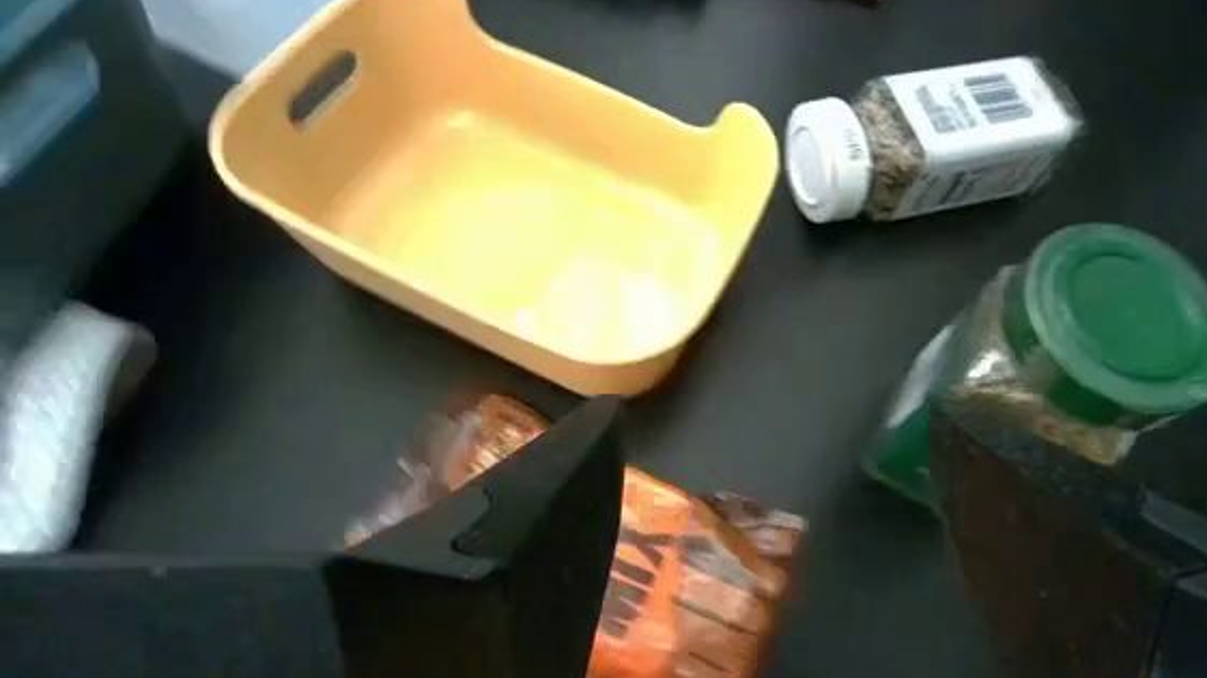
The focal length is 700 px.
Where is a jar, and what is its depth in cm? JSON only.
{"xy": [949, 136], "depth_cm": 25.0}
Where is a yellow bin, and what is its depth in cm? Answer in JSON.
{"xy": [538, 212], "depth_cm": 26.5}
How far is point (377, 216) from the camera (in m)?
0.256
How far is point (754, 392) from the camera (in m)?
0.245
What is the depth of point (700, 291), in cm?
25.1
